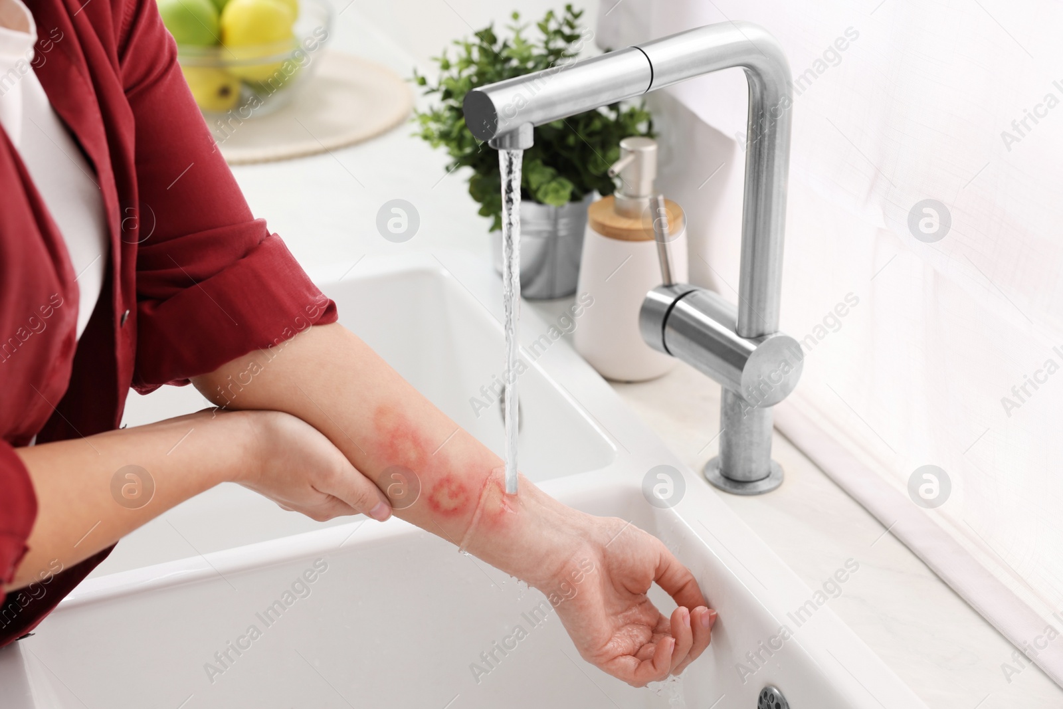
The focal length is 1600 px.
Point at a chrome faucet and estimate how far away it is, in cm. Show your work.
Location: (763, 220)
Endpoints: (630, 48), (779, 482)
Apparent size = √((779 - 630)² + (482 - 48)²) = 459 px
Real size ≈ 27.2 cm
Distance from the camera = focal length × real size / apparent size = 1600 × 27.2 / 459 = 94.8 cm
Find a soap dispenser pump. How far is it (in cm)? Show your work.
Location: (626, 268)
Endpoints: (614, 379), (641, 136)
Apparent size = √((641 - 614)² + (379 - 136)²) = 244 px
Real size ≈ 17.2 cm
Distance from the camera = focal length × real size / apparent size = 1600 × 17.2 / 244 = 112.8 cm
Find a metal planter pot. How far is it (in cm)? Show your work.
Location: (549, 248)
Endpoints: (529, 299), (569, 202)
Apparent size = √((569 - 529)² + (299 - 202)²) = 105 px
Real size ≈ 7.9 cm
Distance from the camera = focal length × real size / apparent size = 1600 × 7.9 / 105 = 120.4 cm
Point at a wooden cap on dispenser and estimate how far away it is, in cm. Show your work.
Location: (630, 224)
Endpoints: (587, 219), (683, 222)
Apparent size = √((683 - 587)² + (222 - 219)²) = 96 px
Real size ≈ 6.7 cm
Distance from the camera = focal length × real size / apparent size = 1600 × 6.7 / 96 = 111.7 cm
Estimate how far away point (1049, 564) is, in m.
0.93
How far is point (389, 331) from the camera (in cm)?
127.3
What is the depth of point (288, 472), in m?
0.89
